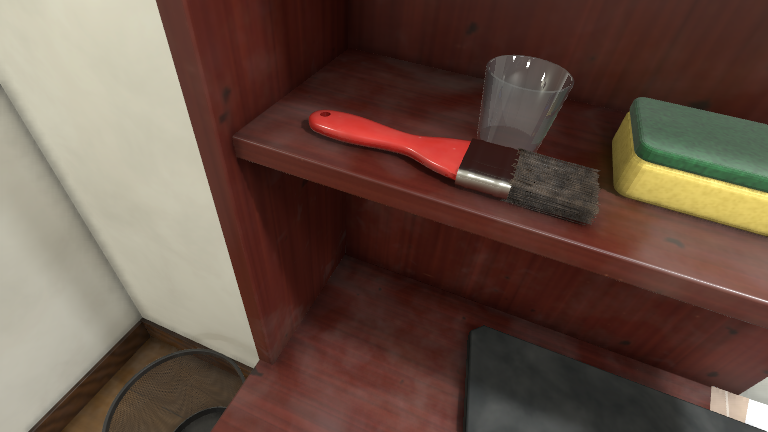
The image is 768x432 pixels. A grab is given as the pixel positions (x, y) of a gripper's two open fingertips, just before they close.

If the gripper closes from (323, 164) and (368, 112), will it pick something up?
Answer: No

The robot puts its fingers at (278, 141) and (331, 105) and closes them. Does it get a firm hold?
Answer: No

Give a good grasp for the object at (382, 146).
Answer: [[455, 206], [501, 143]]

